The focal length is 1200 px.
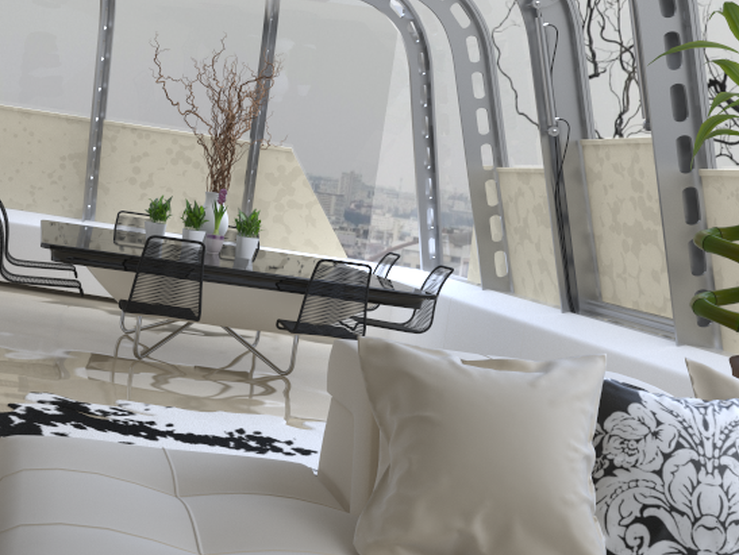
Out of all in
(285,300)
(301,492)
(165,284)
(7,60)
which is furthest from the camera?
(7,60)

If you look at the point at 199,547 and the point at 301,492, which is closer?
the point at 199,547

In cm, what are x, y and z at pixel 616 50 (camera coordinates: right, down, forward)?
(158, -146, 770)

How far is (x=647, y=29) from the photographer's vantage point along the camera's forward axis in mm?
6755

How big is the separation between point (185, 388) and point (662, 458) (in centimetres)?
480

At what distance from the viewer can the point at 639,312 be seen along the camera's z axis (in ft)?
25.4

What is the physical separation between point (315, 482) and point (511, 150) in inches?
264

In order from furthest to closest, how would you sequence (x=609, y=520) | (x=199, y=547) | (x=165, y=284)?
1. (x=165, y=284)
2. (x=609, y=520)
3. (x=199, y=547)

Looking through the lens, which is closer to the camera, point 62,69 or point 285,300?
point 285,300

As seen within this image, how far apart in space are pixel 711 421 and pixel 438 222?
8807 millimetres

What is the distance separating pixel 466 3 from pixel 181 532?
7605 millimetres

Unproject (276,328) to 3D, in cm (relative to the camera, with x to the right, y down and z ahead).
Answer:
(-63, 34, 810)

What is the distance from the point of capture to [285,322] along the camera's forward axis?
7.50 meters

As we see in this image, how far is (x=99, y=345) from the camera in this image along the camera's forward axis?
8498 millimetres

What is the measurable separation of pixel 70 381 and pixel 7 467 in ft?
13.1

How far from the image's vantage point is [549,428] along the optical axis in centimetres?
275

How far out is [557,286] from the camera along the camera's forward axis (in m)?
9.10

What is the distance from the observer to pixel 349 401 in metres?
3.27

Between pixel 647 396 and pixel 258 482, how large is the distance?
3.31 ft

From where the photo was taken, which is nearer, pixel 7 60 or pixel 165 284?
pixel 165 284

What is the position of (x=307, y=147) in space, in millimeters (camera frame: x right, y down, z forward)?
(-602, -1257, 11541)

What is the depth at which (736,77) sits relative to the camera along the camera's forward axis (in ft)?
4.72

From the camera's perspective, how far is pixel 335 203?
1172cm
